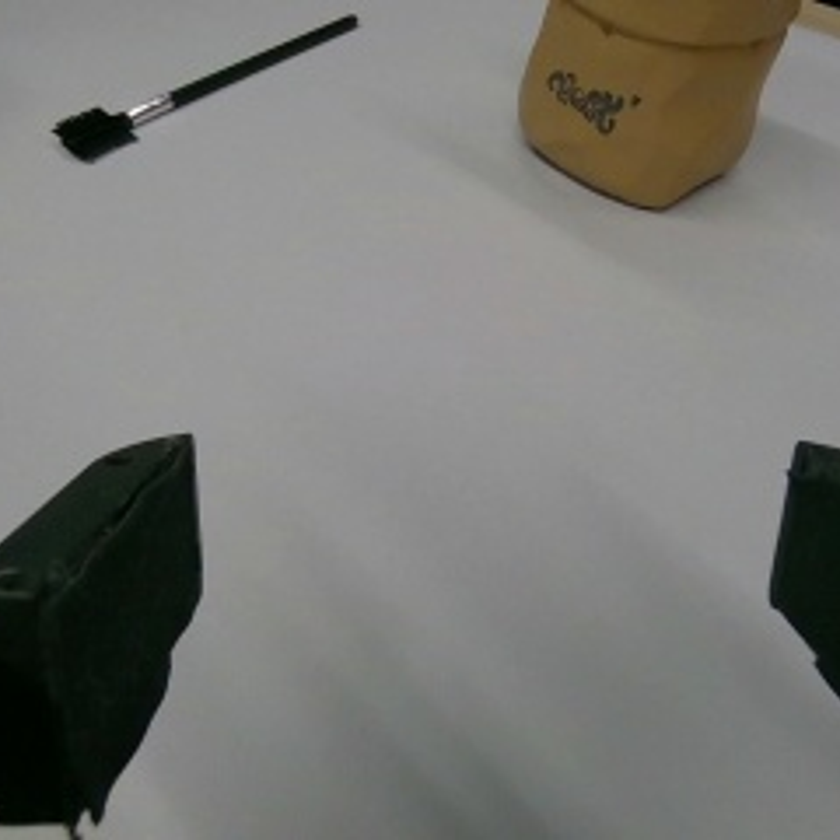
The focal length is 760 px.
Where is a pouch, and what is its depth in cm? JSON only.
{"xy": [652, 92], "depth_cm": 24.2}
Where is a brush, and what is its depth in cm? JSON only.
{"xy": [201, 85], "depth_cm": 33.4}
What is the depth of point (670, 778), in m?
0.147
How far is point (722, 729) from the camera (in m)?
0.153
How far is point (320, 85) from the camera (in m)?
0.334
